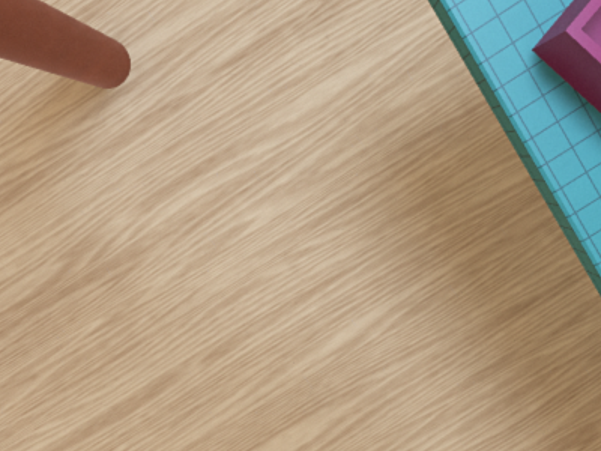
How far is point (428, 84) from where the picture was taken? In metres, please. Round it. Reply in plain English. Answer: 1.2 metres.
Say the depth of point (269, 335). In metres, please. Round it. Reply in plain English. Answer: It's roughly 1.3 metres from the lens.
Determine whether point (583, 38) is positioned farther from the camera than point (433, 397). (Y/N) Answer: N
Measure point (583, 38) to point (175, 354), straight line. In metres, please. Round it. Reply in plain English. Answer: ~1.1 metres
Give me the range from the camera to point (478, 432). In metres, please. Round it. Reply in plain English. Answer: 1.3 metres.
